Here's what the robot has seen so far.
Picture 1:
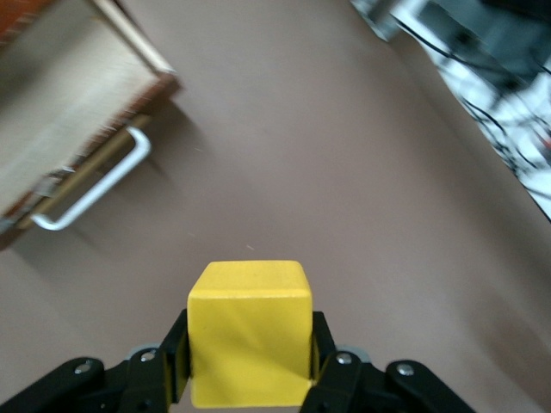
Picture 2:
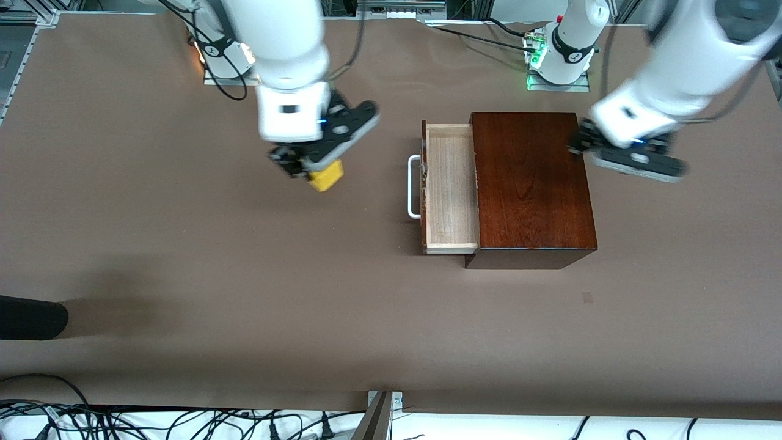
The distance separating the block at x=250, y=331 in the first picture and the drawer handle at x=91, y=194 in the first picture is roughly 14.1 in.
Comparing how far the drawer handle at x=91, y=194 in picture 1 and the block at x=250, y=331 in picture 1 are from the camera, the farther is the drawer handle.
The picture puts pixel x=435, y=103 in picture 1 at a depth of 23.7 in.
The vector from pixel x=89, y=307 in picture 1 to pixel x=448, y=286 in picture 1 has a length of 25.8 in.
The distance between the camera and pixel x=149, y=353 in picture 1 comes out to 4.7 in.
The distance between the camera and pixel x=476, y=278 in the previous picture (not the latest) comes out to 25.1 in.
